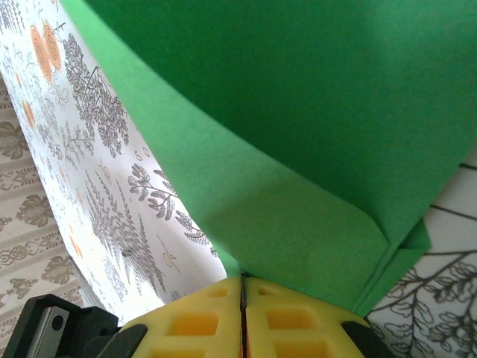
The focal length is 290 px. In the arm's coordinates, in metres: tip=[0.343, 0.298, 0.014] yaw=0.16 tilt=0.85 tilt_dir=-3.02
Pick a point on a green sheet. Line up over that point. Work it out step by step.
Green sheet: pixel (307, 126)
Going straight down, the gripper lands at: (252, 284)
Error right in the image ≈ 0.018 m
Error up in the image ≈ 0.057 m
Image right, in the arm's axes = (cos(yaw), sin(yaw)) = (cos(0.16), sin(0.16)) = (0.987, 0.159)
Image up, in the arm's axes = (-sin(yaw), cos(yaw)) = (-0.159, 0.987)
Move = error right × image right + error up × image up = 0.018 × (0.987, 0.159) + 0.057 × (-0.159, 0.987) = (0.009, 0.059) m
Goal = tip + move = (0.343, 0.298) + (0.009, 0.059) = (0.352, 0.357) m
Length of the move = √(0.009² + 0.059²) = 0.060 m
Lined up before moving (within 0.02 m)? 0.060 ≥ 0.02, so no
